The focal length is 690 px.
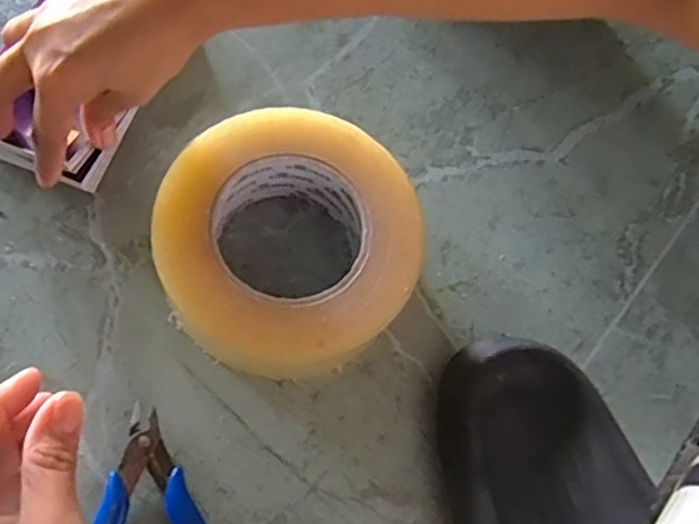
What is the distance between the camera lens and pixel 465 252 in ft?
1.320

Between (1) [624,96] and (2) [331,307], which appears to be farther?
(1) [624,96]

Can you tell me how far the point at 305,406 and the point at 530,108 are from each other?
0.232m

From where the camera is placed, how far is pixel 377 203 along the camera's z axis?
0.348 m

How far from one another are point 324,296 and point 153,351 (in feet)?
0.328

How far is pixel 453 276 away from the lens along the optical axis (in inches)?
15.64

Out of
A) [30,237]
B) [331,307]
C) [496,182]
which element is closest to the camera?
[331,307]

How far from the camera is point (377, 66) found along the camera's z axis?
1.423 ft

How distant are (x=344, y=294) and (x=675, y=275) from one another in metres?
0.210

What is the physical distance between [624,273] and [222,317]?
0.237 metres

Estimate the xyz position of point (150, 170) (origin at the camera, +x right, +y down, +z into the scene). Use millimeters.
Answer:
(-115, -53, 388)

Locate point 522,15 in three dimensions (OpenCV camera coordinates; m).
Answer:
(0.074, -0.107, 0.305)

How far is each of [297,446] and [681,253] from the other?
251mm

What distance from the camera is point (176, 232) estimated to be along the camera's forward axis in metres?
0.325

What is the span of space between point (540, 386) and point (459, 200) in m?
0.114

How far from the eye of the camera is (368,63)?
0.433m

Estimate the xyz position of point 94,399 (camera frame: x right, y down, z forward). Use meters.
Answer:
(-0.130, 0.070, 0.344)

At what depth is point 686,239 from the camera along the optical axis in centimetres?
42.8

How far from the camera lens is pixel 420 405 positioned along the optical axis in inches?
14.61

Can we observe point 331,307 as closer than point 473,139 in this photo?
Yes

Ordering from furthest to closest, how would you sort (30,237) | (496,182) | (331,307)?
(496,182)
(30,237)
(331,307)

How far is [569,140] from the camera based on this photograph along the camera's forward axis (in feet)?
1.443

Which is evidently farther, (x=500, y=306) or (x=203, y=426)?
(x=500, y=306)
